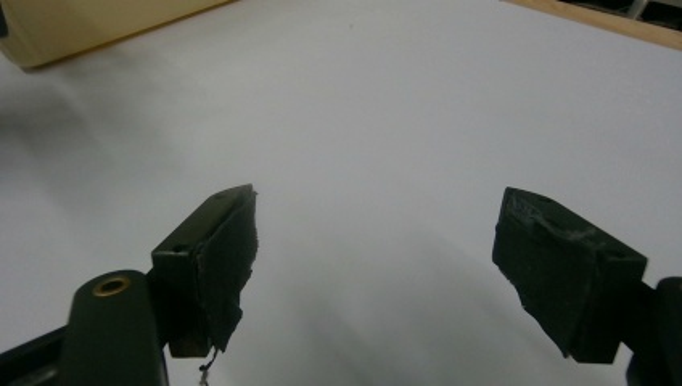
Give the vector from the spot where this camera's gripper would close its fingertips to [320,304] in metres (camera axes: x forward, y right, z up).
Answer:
(0.051, -0.018, -0.046)

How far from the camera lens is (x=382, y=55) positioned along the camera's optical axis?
1.014 feet

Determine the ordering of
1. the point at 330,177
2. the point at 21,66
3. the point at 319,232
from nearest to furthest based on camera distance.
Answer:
the point at 319,232, the point at 330,177, the point at 21,66

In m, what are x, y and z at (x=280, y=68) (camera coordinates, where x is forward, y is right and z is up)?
(0.299, -0.051, 0.106)

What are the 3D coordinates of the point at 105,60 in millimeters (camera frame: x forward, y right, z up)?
(316, -214, 121)

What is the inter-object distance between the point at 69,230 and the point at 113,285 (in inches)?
6.55

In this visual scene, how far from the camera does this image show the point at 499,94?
0.877ft

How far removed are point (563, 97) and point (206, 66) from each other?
29.2cm

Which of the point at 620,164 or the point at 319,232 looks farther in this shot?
the point at 620,164

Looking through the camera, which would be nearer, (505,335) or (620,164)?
(505,335)

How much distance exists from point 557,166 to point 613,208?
3.8 cm

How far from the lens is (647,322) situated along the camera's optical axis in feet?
0.209

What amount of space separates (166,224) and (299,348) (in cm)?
10.3

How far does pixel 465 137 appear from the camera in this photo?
23.7 cm

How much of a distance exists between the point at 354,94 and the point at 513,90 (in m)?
0.124

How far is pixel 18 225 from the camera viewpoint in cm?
19.6

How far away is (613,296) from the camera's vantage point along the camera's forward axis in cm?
6.6

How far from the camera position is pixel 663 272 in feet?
0.556

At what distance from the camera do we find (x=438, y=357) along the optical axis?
0.482ft

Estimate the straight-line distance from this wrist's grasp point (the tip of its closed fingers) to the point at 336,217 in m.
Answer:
0.084

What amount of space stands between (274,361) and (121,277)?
9.8cm

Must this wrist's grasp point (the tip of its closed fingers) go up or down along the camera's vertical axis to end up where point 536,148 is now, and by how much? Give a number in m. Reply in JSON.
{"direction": "up", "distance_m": 0.035}

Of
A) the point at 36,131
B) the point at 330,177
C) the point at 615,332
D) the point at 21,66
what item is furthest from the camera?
the point at 21,66

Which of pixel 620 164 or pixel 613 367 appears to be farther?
pixel 620 164

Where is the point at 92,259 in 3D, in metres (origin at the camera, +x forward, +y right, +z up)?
(0.181, -0.129, -0.035)

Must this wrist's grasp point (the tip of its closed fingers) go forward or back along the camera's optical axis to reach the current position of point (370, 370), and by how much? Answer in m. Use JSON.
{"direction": "forward", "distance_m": 0.032}

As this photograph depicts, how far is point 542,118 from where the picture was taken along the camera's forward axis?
0.248 m
